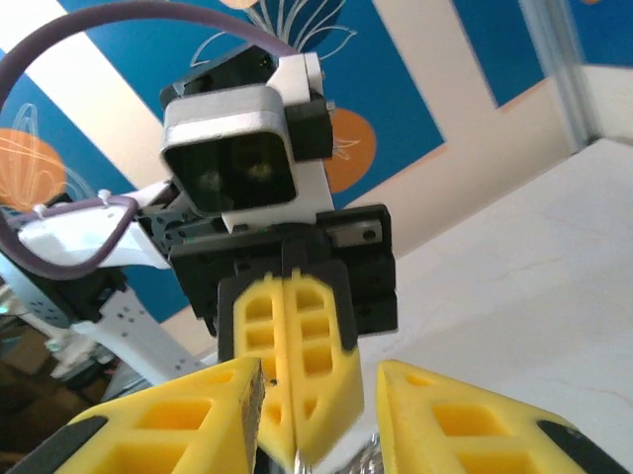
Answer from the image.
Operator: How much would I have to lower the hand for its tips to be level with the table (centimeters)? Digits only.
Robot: 37.9
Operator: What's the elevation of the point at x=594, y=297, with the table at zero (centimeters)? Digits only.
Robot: 0.0
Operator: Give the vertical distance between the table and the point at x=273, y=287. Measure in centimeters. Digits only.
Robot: 37.6
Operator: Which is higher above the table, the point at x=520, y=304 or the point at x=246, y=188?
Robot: point at x=246, y=188
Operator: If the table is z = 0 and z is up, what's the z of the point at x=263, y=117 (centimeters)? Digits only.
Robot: 42.9
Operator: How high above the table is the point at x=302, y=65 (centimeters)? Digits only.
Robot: 43.2
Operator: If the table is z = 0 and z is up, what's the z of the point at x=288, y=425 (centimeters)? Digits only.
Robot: 35.5
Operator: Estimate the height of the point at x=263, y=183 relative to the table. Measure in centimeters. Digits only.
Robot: 40.9
